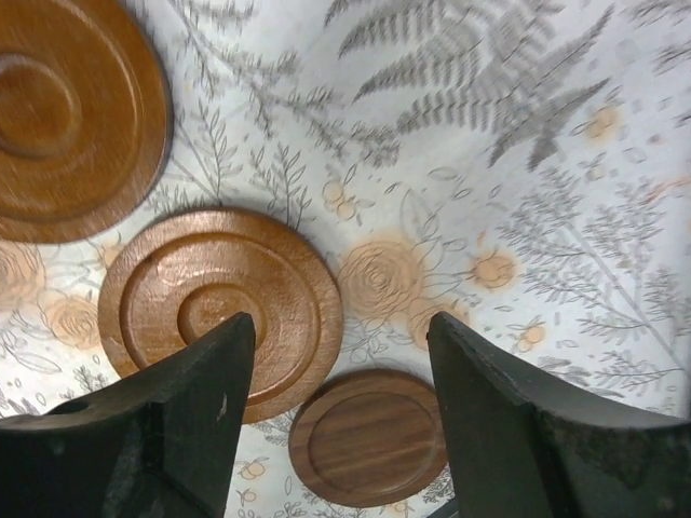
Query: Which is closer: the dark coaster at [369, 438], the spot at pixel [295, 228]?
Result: The spot at pixel [295, 228].
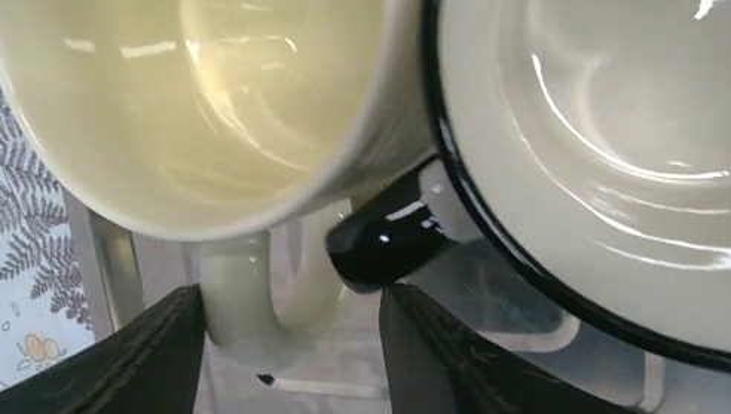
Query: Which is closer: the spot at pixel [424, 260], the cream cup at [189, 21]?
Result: The spot at pixel [424, 260].
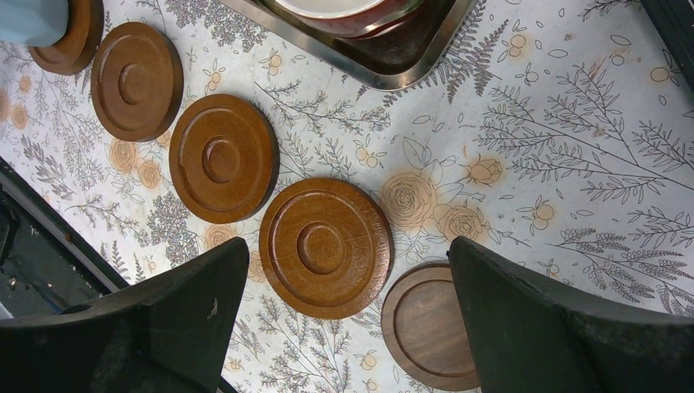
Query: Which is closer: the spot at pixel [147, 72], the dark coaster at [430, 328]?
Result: The dark coaster at [430, 328].
